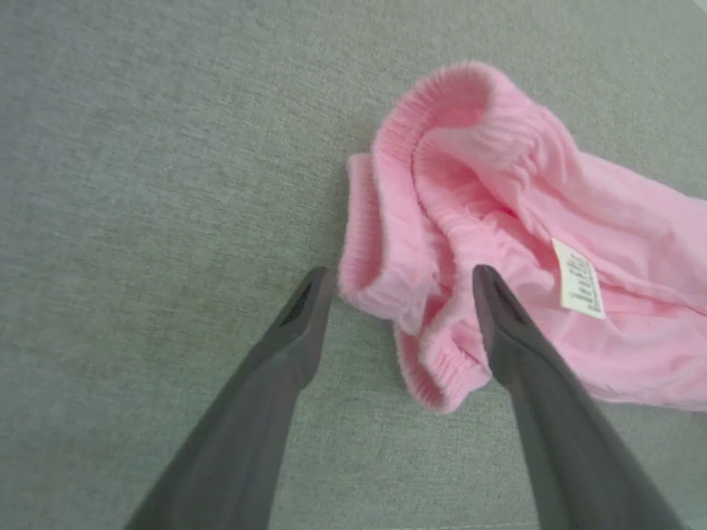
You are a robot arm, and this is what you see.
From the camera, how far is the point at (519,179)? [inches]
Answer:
4.3
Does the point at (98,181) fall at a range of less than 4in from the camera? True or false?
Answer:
false
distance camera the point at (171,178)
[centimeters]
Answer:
12.5
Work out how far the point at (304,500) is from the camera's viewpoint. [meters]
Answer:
0.141
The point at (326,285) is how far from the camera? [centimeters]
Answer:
10.1
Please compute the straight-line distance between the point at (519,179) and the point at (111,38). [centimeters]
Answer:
14.4
